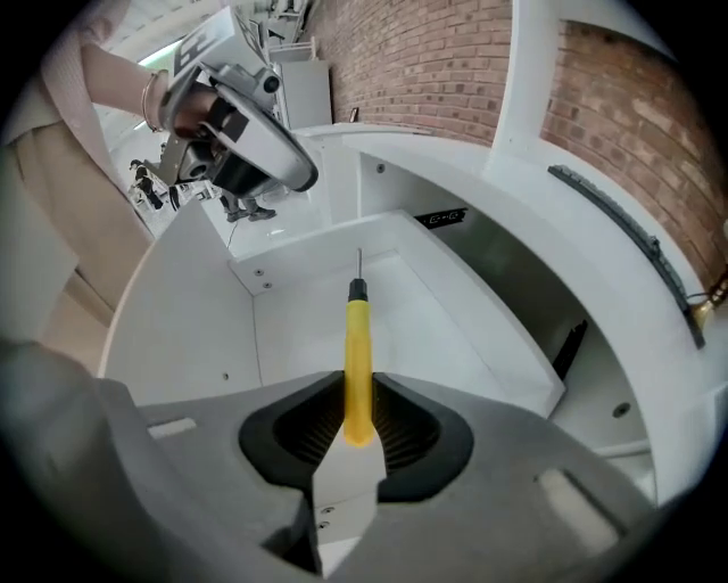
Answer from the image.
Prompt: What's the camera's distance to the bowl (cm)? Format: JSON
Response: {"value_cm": null}

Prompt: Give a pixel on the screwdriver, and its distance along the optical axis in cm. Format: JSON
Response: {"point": [358, 342], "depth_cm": 11.6}

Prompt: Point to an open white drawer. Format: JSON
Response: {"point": [299, 297]}

